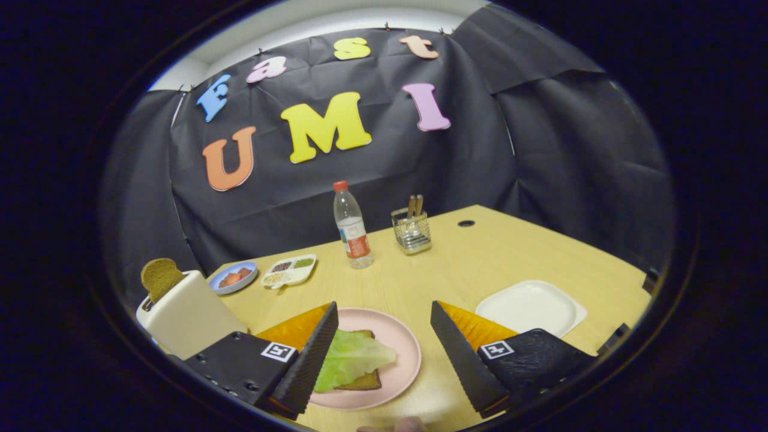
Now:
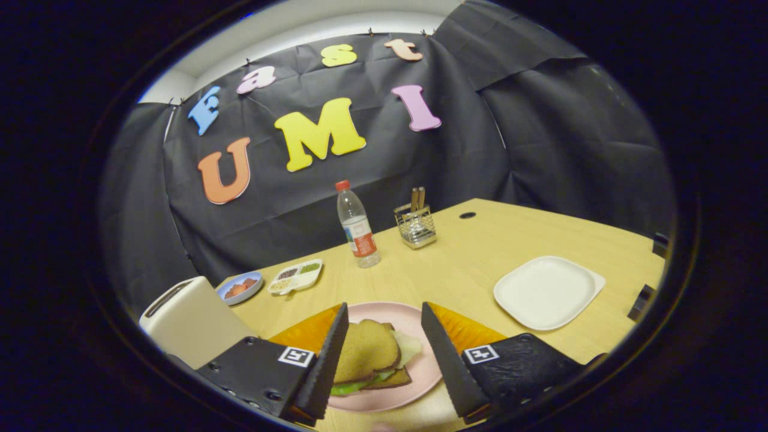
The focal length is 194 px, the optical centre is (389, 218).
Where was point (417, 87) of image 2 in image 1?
[429, 86]
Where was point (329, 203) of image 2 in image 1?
[328, 200]
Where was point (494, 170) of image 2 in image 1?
[500, 177]
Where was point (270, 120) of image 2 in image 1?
[277, 110]
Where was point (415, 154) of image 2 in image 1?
[420, 154]
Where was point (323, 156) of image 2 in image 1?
[327, 149]
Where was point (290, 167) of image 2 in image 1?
[293, 158]
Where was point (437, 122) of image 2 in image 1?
[446, 123]
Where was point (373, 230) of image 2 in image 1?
[368, 232]
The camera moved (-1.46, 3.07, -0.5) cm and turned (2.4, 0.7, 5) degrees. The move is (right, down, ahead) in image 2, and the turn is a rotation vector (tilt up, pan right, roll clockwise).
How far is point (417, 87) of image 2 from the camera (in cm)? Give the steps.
Same point in image 1: (429, 86)
Lens distortion: too large to triangulate
Estimated depth: about 73.5 cm
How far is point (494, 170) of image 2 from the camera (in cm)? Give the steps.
Same point in image 1: (500, 177)
Lens distortion: too large to triangulate
Estimated depth: about 85.6 cm
